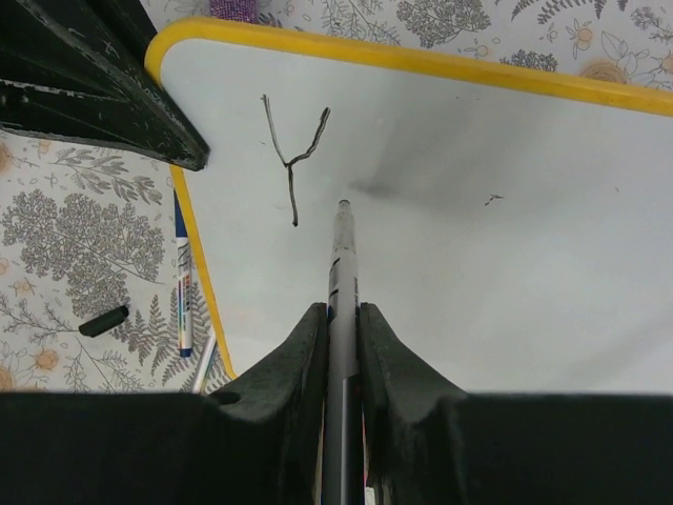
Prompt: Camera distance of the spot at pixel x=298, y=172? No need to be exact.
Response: 189 mm.

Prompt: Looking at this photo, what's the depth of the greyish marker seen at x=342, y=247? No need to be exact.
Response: 158 mm.

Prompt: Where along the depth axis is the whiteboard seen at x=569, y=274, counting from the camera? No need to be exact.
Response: 196 mm.

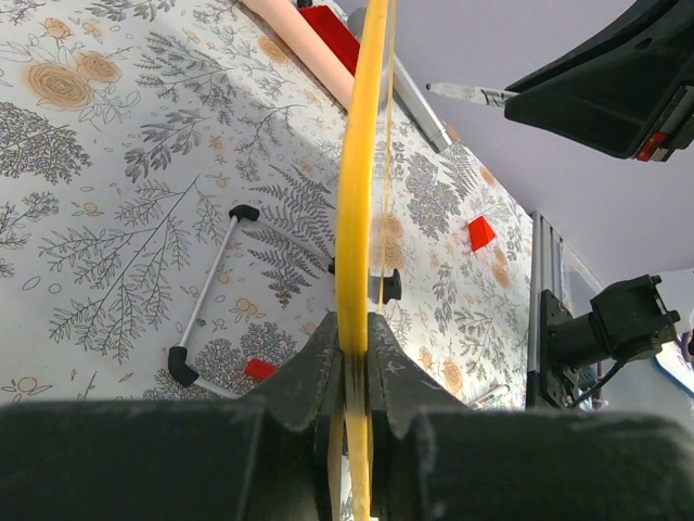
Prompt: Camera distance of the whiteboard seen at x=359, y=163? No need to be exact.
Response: 97 mm.

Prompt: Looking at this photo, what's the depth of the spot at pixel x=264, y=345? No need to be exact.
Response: 337 mm.

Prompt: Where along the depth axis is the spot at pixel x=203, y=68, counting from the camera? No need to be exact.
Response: 439 mm.

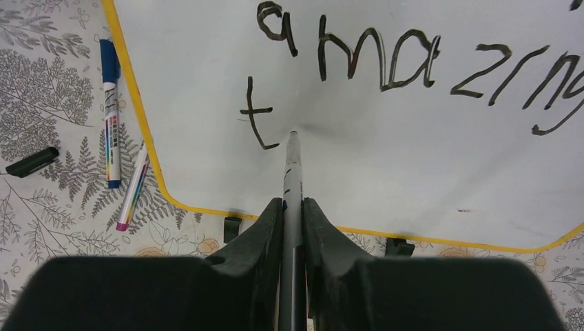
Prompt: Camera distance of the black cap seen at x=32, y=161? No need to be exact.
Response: 269 mm.

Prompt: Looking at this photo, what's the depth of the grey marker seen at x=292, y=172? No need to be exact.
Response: 154 mm.

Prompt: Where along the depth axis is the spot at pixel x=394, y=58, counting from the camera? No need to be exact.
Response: 153 mm.

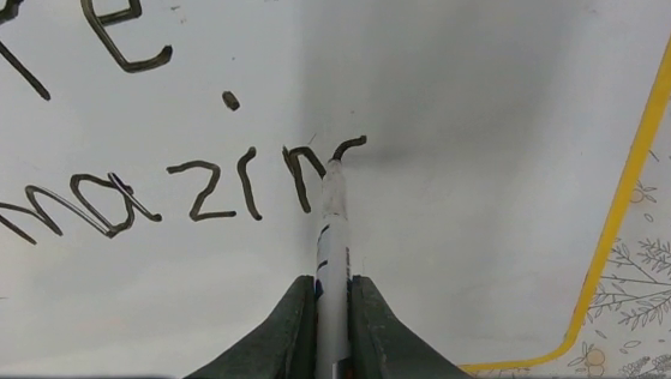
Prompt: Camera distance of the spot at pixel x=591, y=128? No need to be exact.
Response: 170 mm.

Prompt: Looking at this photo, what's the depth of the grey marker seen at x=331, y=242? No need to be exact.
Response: 149 mm.

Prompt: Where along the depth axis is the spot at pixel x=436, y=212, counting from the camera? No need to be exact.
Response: 198 mm.

